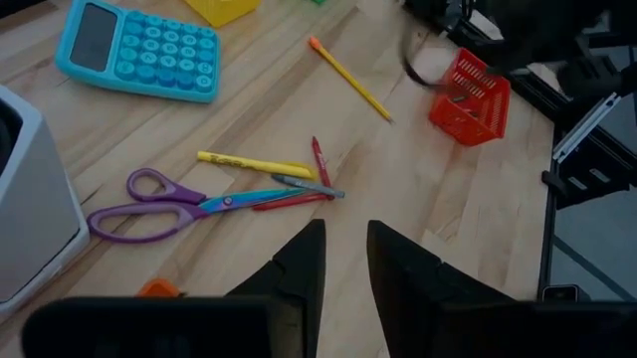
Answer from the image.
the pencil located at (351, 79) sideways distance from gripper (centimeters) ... 3.4 to the right
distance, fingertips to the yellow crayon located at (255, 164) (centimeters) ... 27.1
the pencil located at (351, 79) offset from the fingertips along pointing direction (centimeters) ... 41.8
